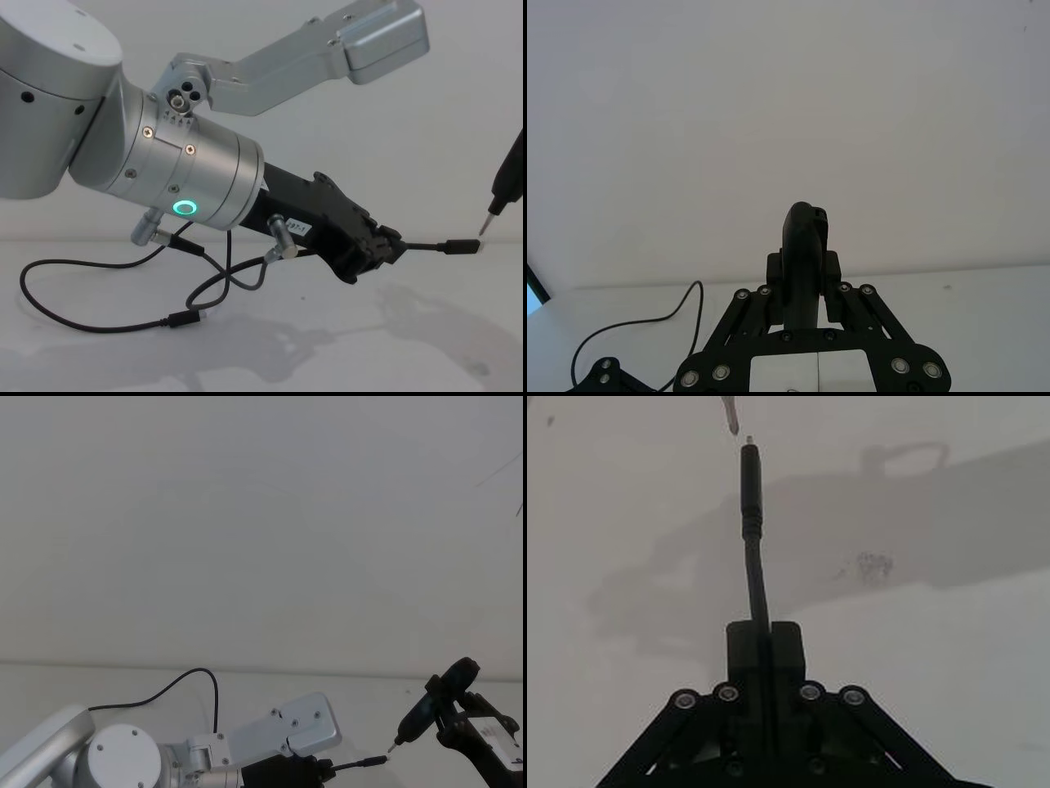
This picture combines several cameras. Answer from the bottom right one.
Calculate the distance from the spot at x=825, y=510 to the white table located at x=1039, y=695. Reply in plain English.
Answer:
The distance is about 136 mm.
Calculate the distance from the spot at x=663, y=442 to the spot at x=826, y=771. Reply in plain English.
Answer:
The distance is about 306 mm.
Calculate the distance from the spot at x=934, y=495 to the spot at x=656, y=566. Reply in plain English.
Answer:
The distance is about 155 mm.
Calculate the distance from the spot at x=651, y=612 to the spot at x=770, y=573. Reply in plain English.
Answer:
The distance is about 69 mm.
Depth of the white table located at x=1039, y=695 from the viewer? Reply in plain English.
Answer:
Roughly 240 mm.
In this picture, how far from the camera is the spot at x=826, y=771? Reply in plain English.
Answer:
Roughly 112 mm from the viewpoint.
